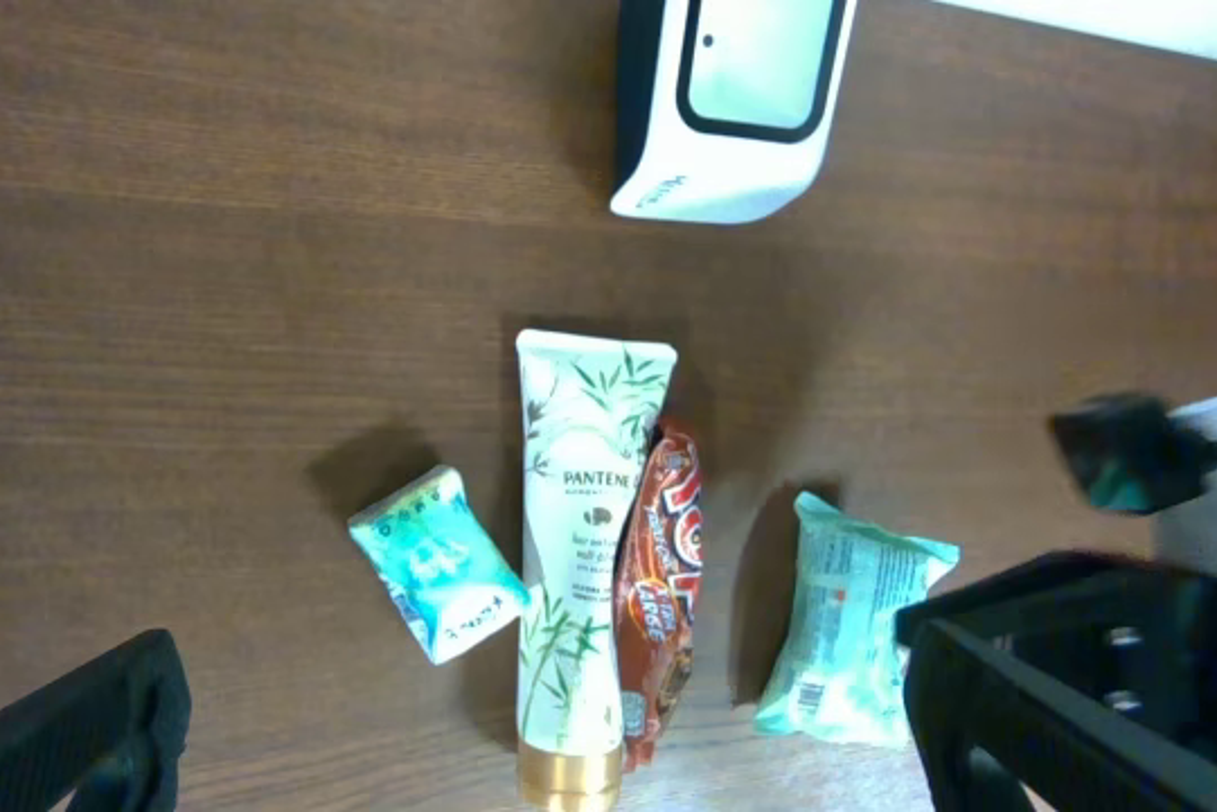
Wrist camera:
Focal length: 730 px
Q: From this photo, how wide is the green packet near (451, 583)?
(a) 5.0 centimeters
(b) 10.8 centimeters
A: a
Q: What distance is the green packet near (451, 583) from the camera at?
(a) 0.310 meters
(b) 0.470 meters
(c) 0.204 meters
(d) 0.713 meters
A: a
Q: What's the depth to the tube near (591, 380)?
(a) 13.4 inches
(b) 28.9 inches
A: a
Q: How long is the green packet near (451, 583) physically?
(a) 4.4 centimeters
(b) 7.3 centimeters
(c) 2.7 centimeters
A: b
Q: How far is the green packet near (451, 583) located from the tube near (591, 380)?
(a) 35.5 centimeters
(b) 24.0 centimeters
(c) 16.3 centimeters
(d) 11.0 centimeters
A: d
